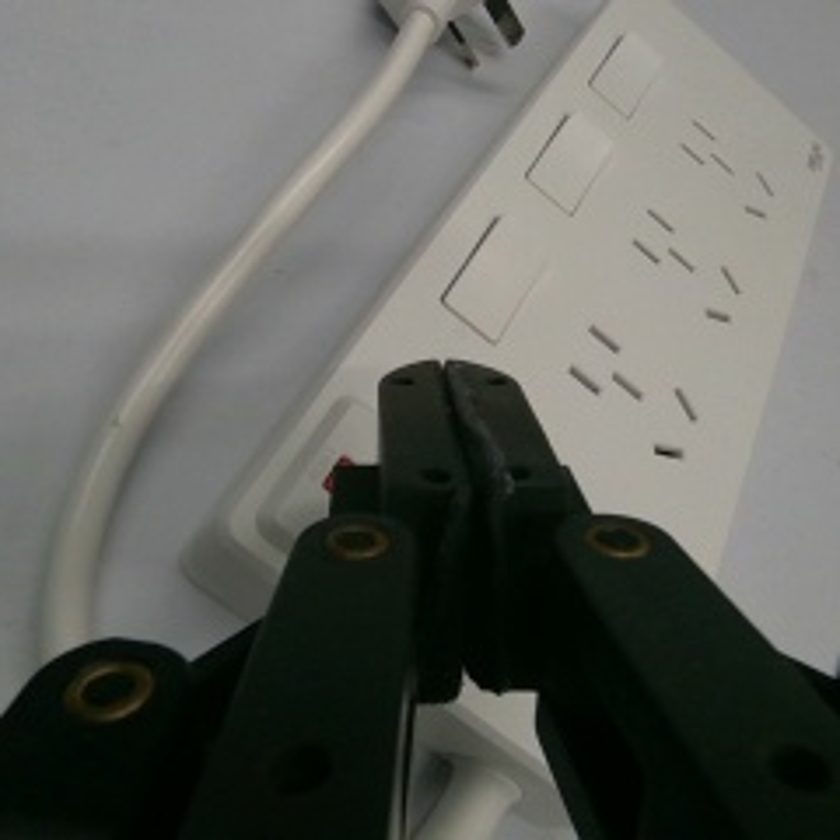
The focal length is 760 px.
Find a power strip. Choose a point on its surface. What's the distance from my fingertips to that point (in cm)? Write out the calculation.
Where the fingertips would meet: pixel (456, 433), depth ≈ 11.2 cm
Power strip: pixel (603, 271), depth ≈ 16.9 cm
Ahead = object depth - fingertip depth = 16.9 - 11.2 = 5.7 cm
Right of the fingertips ≈ 3.8 cm
Down from the fingertips ≈ -3.5 cm
Distance = sqrt(ahead^2 + right^2 + down^2) = sqrt(5.7^2 + 3.8^2 + (-3.5)^2) = 7.7 cm
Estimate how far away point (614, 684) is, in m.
0.06
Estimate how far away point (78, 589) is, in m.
0.12
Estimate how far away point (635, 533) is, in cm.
7.5
